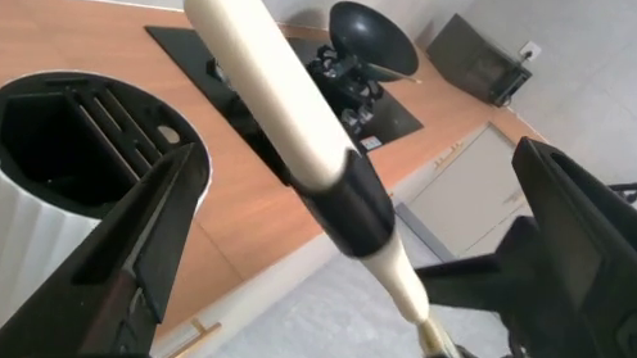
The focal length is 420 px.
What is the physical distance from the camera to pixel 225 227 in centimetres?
52.2

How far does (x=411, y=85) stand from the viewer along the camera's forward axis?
4.709 ft

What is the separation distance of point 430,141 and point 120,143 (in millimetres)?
1006

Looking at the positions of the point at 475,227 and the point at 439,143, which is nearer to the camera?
the point at 439,143

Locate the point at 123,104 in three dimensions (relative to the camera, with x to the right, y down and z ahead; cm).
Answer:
(-13.5, -5.2, 28.9)

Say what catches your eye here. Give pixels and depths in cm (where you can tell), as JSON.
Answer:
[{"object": "spatula handle", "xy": [270, 59]}, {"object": "holder", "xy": [16, 226], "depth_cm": 21.8}]

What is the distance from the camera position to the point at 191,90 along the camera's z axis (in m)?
0.676

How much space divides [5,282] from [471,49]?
171.5cm

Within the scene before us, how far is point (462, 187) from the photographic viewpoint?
1.836 metres

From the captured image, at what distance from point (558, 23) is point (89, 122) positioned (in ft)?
6.325

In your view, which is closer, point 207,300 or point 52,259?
point 52,259

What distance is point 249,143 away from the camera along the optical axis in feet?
2.206

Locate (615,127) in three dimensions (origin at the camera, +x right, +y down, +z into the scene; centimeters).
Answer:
(122.3, -21.2, 164.5)

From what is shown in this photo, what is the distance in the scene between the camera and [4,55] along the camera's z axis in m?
0.499

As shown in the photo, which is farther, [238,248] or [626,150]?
[626,150]

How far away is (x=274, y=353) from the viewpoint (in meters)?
1.390

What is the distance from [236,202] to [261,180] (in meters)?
0.072

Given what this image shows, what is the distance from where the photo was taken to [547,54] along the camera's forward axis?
1727 mm
